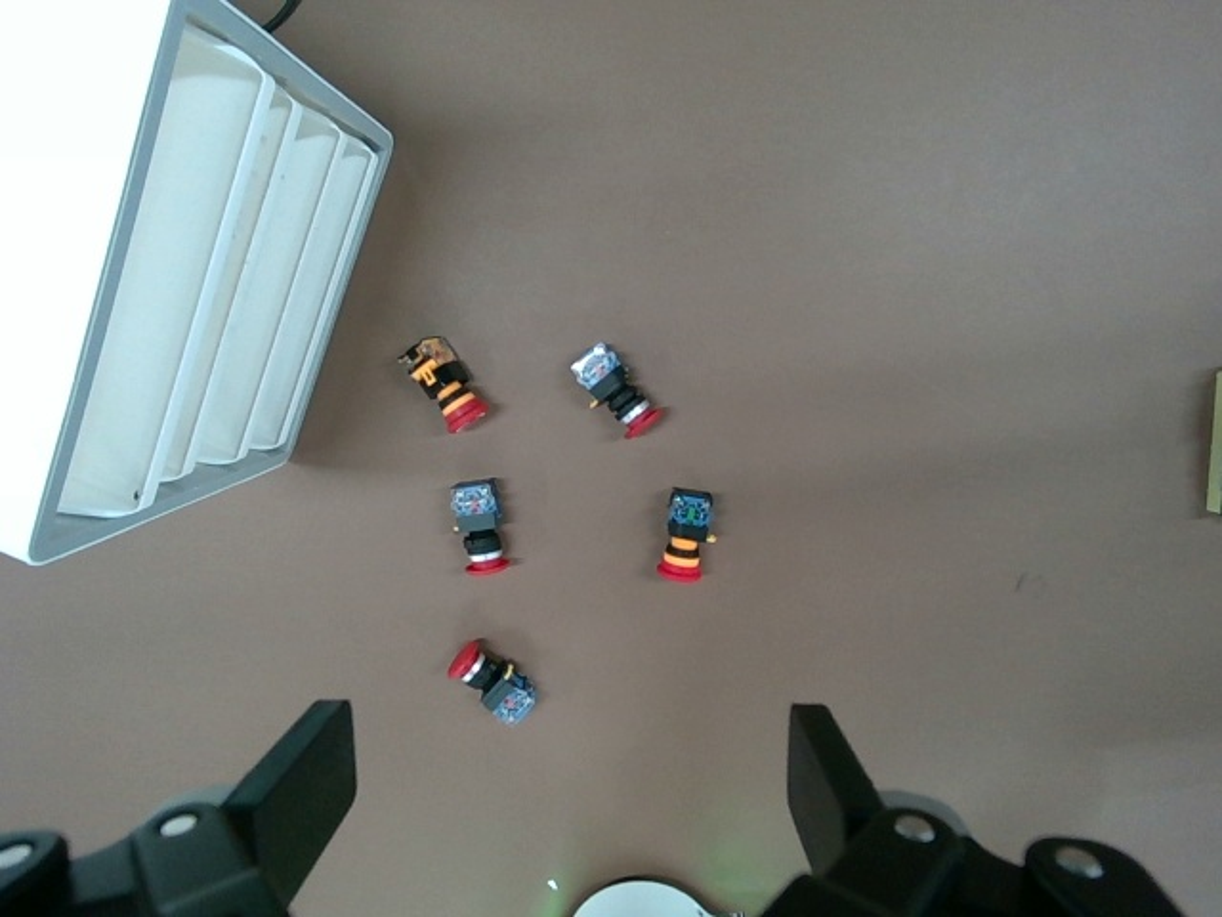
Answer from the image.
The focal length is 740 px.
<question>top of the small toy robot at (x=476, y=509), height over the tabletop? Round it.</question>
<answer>3 cm.</answer>
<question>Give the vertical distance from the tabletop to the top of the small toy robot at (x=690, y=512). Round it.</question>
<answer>3 cm.</answer>
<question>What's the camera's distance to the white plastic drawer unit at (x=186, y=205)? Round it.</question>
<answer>37 cm.</answer>
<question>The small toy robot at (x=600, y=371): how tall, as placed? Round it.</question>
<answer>3 cm.</answer>
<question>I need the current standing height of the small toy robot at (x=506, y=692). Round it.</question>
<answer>3 cm.</answer>
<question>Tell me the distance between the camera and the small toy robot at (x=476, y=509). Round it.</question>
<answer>61 cm.</answer>
